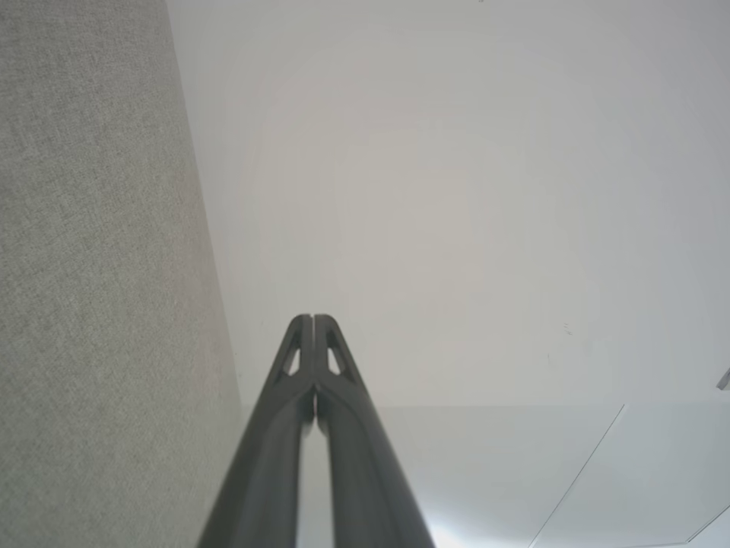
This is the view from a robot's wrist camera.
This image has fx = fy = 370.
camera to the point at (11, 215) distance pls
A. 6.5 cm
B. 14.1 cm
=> B
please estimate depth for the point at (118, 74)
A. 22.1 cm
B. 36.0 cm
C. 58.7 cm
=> A
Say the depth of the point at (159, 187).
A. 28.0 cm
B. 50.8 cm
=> A
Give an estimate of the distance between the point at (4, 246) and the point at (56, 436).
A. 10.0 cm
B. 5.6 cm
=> A
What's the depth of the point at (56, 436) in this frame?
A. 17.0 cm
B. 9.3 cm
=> A
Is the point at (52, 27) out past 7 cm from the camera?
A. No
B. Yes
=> B
